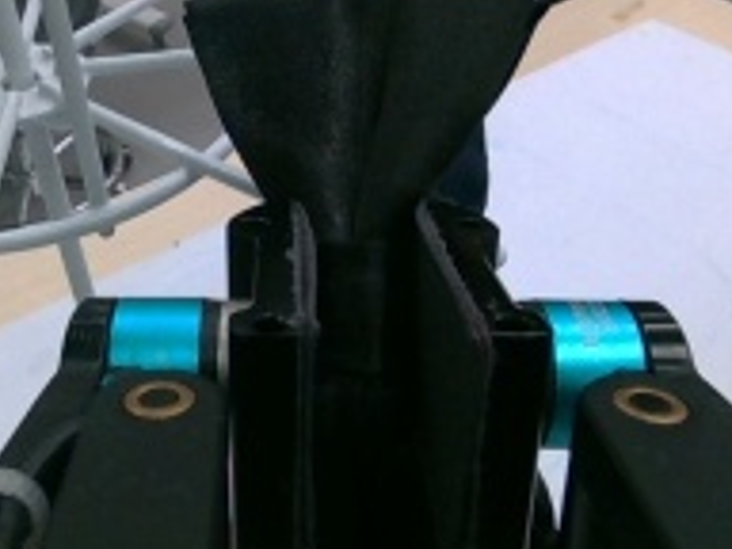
Input: What's the straight distance from point column 676, row 101 over to point column 142, row 360?
[a] 514mm
[b] 745mm
Output: a
Input: Depth comparison between point column 577, row 371 and point column 676, row 101: which is farther?
[a] point column 577, row 371
[b] point column 676, row 101
Output: b
Input: How much distance separates the camera from point column 352, row 245?
[a] 94mm
[b] 60mm
[c] 38mm
[d] 148mm
Output: a
Input: From where this photo was taken, how far away is point column 676, row 386?
[a] 313mm
[b] 77mm
[c] 196mm
[d] 123mm
Output: b
Input: is point column 139, row 226 more distant from the lens than point column 142, row 360
[a] Yes
[b] No
Output: a
Input: Find the distance between point column 406, row 219 and the camera.
[a] 461mm
[b] 97mm
[c] 212mm
Output: b
Input: Distance from point column 352, row 245 to point column 676, row 386?
[a] 36mm
[b] 22mm
Output: a
Input: Measure the straight-line distance from point column 139, row 226 to point column 577, row 371.
[a] 402mm
[b] 712mm
Output: a
